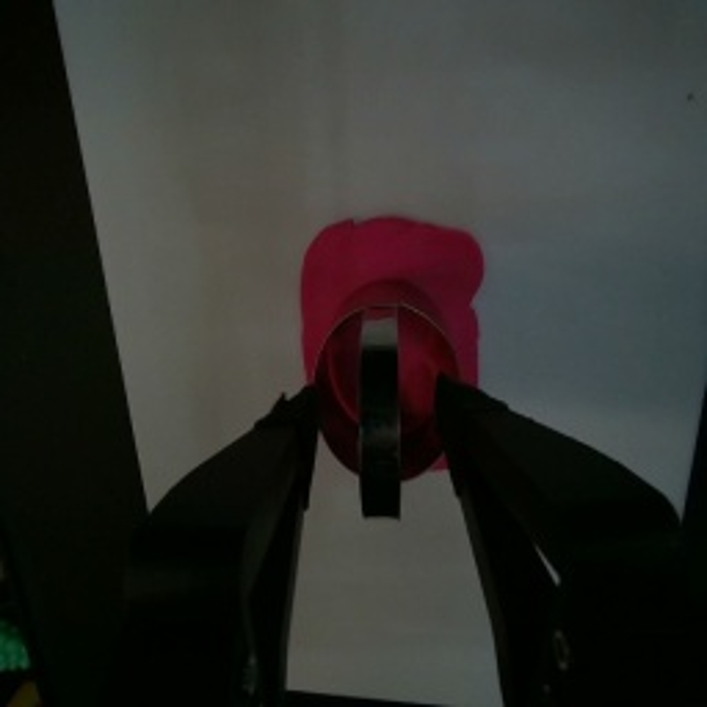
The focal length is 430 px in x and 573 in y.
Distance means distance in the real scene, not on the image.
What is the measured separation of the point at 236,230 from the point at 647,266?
196 millimetres

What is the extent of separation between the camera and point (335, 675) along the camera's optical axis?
0.903ft

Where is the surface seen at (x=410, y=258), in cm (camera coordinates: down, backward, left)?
(-3.5, -20.8, -2.9)

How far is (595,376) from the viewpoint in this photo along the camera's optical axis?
21.1 cm

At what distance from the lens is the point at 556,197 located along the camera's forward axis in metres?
0.195

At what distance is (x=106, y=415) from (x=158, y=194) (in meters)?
0.103

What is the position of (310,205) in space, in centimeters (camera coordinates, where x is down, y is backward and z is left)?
(-5.4, -21.0, 1.9)

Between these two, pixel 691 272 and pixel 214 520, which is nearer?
pixel 214 520

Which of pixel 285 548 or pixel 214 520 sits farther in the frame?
pixel 285 548

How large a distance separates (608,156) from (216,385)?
0.209m

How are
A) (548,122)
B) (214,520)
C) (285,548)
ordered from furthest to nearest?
1. (548,122)
2. (285,548)
3. (214,520)

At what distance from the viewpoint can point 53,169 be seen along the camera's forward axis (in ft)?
0.729

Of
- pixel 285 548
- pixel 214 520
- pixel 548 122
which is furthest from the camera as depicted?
pixel 548 122

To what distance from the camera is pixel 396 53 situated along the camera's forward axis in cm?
18.9

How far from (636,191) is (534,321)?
60 millimetres

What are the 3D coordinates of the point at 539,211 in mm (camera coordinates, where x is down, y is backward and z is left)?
(-49, -197, -87)

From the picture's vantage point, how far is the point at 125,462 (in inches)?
10.02

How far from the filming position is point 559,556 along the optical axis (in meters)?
0.074

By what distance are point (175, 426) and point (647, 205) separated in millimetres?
252

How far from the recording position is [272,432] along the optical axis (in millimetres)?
108

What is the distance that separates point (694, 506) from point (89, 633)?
0.375 m

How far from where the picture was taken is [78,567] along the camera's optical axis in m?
0.283
